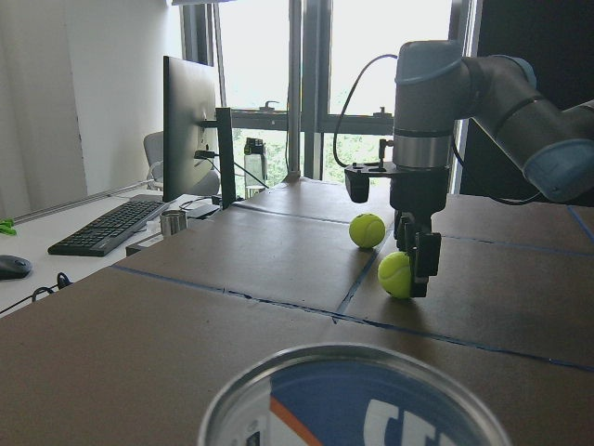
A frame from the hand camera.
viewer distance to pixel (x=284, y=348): 51 centimetres
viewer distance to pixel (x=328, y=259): 76 centimetres
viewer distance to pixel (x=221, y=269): 72 centimetres
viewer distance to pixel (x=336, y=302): 62 centimetres
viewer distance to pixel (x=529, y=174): 50 centimetres
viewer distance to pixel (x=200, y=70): 114 centimetres
